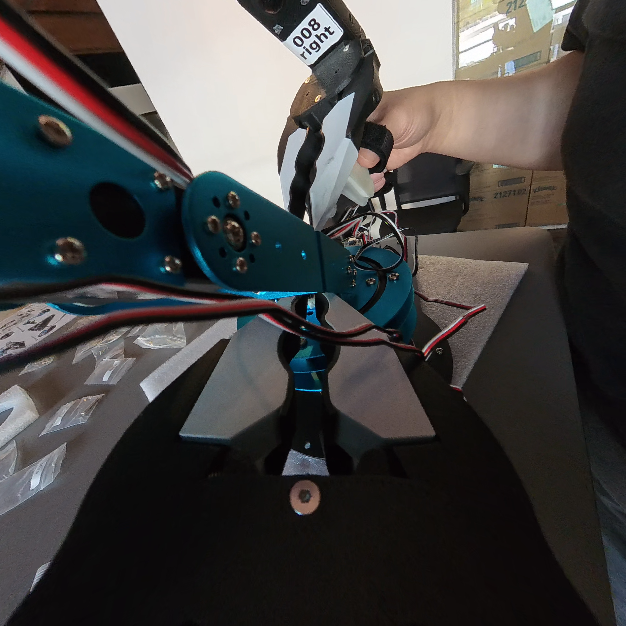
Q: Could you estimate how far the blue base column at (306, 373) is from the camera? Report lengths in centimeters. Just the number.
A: 14.7
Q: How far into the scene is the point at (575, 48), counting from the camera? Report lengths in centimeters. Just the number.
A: 22.9
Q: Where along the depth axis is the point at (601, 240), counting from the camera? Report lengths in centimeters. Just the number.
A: 16.6
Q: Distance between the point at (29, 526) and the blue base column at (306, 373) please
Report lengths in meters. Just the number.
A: 0.259
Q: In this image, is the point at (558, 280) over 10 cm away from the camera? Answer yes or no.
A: Yes
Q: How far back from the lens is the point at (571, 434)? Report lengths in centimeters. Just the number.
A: 14.2
